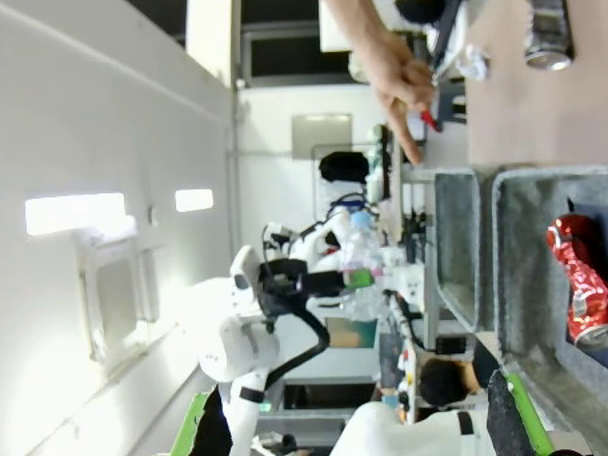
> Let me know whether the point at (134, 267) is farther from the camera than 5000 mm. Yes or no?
no
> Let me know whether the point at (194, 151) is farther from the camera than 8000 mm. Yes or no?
no
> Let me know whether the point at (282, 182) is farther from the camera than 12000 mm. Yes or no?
no
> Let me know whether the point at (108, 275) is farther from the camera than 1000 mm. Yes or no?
yes
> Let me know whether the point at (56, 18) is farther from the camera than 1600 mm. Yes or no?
yes
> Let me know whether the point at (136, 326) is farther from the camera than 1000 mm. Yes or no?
yes
